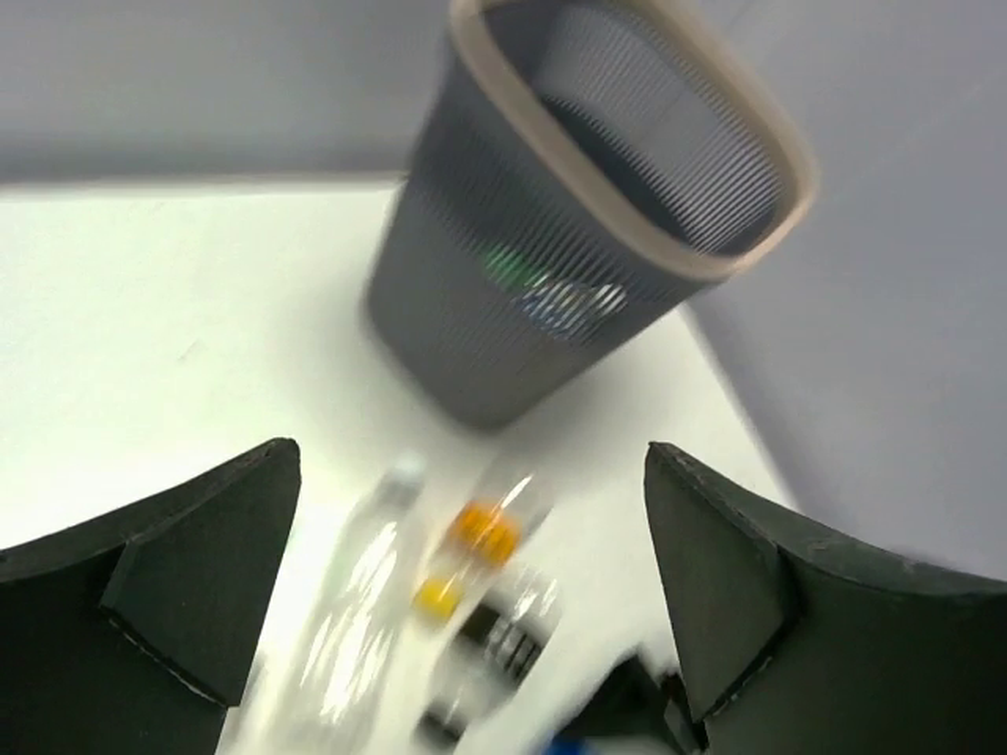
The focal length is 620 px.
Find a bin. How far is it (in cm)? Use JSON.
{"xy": [582, 236], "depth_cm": 36.3}
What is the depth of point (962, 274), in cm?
59.9
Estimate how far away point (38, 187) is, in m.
0.50
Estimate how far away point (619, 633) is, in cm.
55.1
